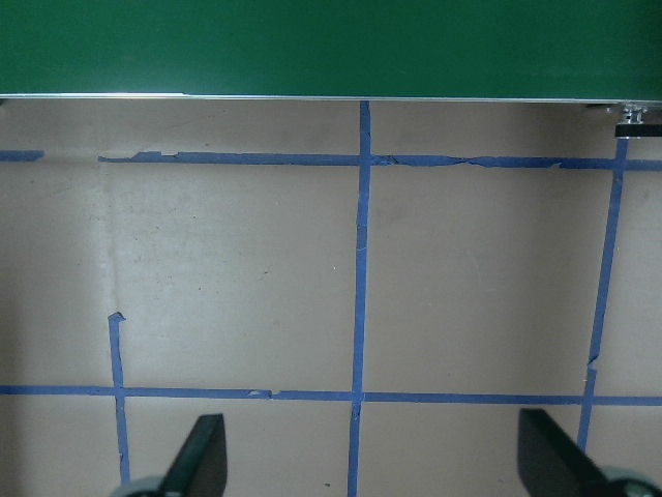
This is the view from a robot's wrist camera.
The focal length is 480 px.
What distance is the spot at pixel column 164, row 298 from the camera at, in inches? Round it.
19 inches

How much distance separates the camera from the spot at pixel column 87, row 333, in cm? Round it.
49 centimeters

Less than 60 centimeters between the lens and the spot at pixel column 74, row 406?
yep

